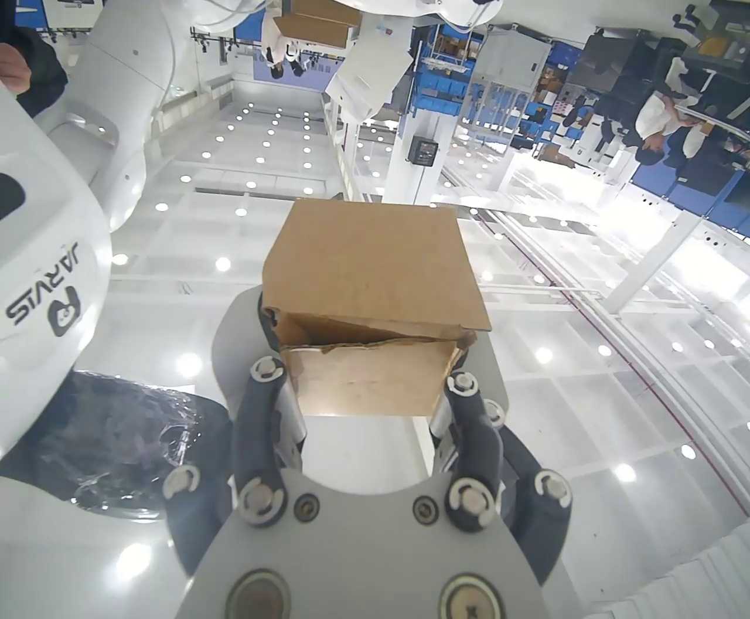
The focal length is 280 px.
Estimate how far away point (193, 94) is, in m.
7.307
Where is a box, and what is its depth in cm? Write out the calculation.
Pixel: (373, 297)
Edges: (264, 306), (485, 309)
Size in pixels = sqrt((485 - 264)^2 + (309 - 306)^2) = 221 px
Actual size ≈ 7.8 cm
Depth = focal length * actual size / size in pixels = 280 * 7.8 / 221 = 9.9 cm
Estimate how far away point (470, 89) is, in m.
5.468
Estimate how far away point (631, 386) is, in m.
6.729
